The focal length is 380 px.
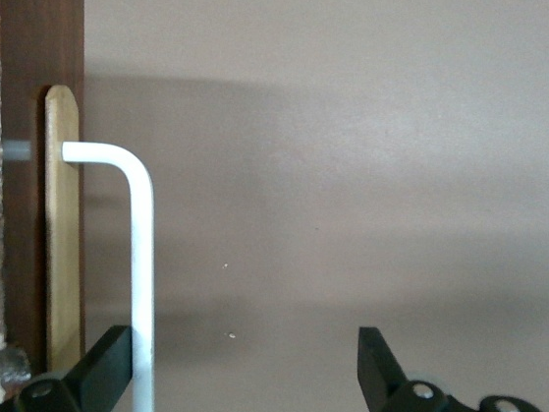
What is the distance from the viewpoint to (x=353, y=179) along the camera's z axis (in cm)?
30.2

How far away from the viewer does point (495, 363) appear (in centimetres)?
32.2

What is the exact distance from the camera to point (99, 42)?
0.898 feet

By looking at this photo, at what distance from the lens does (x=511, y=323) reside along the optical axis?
0.324m

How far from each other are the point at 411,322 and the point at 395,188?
0.110 metres

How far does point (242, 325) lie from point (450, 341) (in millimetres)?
174

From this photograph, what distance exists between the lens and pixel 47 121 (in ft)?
0.424

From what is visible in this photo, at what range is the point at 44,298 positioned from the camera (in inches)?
5.12

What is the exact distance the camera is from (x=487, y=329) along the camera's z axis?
0.321 m

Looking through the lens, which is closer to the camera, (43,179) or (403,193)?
(43,179)

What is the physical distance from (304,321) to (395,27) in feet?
0.803

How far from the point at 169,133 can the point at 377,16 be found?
0.188 m

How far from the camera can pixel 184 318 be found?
0.287 meters

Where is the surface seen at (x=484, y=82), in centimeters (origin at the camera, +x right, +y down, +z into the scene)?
(17.5, -10.3, 31.5)

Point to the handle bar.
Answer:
[142, 288]

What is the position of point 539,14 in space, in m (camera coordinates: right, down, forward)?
(0.224, -0.162, 0.320)

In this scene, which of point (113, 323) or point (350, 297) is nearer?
point (113, 323)

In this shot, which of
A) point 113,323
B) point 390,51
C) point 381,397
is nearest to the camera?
point 381,397
